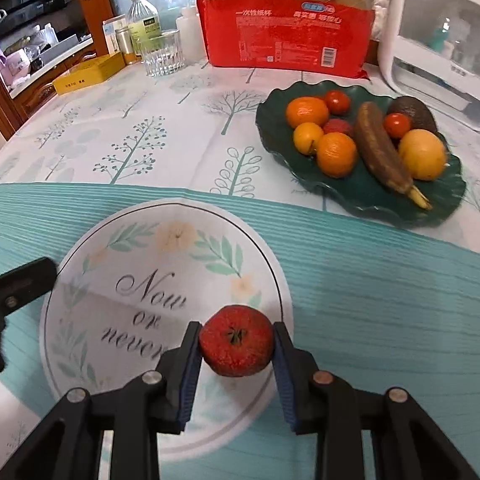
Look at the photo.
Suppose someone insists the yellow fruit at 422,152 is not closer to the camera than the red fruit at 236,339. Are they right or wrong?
right
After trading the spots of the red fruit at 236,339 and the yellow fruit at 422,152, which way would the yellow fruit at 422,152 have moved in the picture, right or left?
left
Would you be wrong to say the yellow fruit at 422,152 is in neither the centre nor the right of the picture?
yes
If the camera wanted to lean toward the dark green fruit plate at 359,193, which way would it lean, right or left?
right
